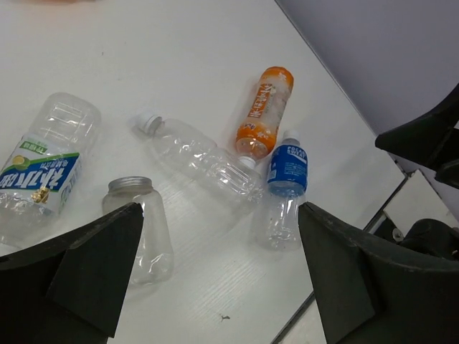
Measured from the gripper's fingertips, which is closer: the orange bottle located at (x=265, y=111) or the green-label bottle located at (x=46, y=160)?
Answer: The green-label bottle
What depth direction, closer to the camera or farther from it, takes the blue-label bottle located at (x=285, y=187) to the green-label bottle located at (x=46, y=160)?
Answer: Closer
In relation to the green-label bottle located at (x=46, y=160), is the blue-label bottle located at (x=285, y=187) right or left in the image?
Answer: Right
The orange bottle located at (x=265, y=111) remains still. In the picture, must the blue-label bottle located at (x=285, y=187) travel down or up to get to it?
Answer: Up
